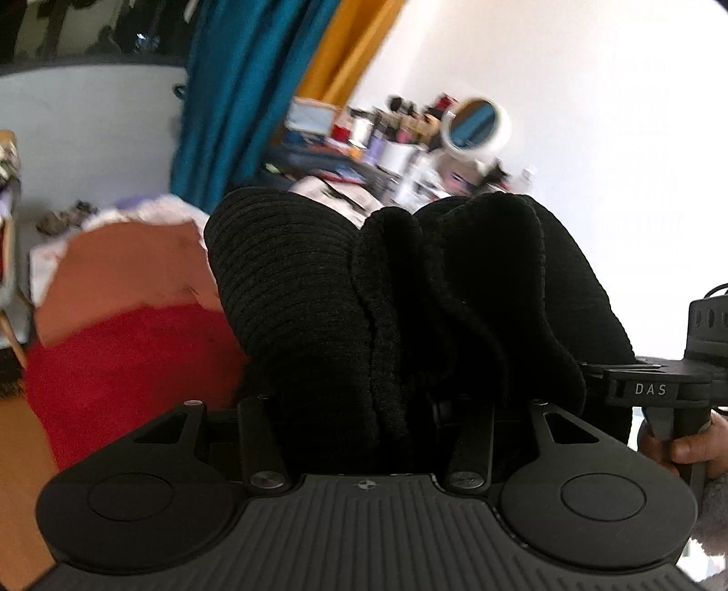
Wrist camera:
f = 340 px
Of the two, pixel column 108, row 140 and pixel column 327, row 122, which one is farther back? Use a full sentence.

From the camera's viewpoint, the farther of pixel column 108, row 140 and pixel column 327, row 122 is pixel column 108, row 140.

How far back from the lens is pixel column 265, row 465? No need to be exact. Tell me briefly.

Pixel column 265, row 465 is at a depth of 7 cm.

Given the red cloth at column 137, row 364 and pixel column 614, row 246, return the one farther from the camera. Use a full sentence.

Between pixel column 614, row 246 and the red cloth at column 137, row 364, the one that lies farther from the camera is pixel column 614, row 246.

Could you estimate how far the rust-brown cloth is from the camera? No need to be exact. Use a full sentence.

Looking through the camera, the rust-brown cloth is about 57 cm away.

